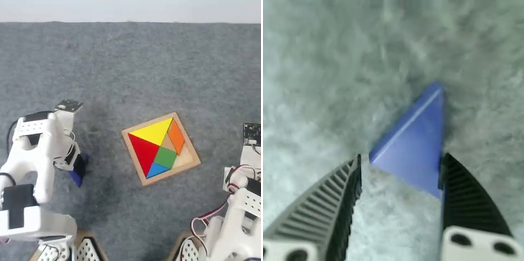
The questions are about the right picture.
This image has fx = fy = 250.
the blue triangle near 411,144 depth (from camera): 113 millimeters
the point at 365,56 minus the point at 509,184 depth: -59 millimeters
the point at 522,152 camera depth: 138 millimeters
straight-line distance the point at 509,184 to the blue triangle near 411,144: 78 millimeters
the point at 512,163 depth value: 143 millimeters
